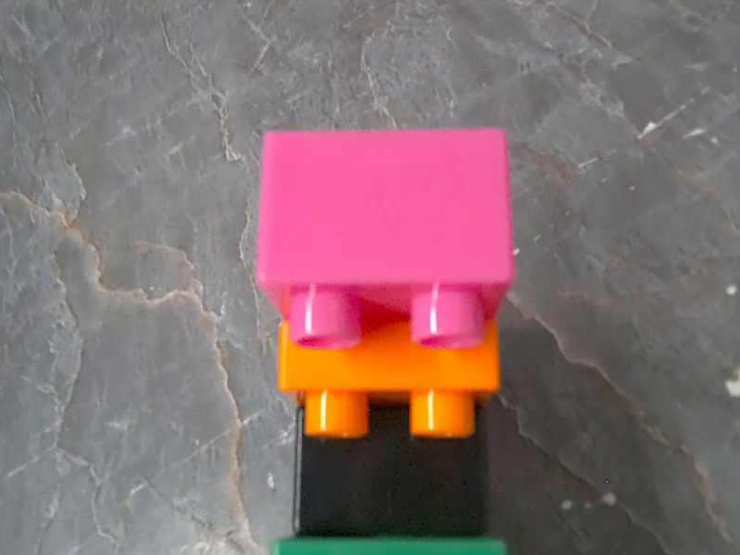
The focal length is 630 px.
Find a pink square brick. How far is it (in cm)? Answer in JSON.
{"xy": [384, 217], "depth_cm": 8.1}
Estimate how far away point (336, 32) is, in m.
0.234
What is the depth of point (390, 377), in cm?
8.8
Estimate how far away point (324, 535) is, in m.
0.091
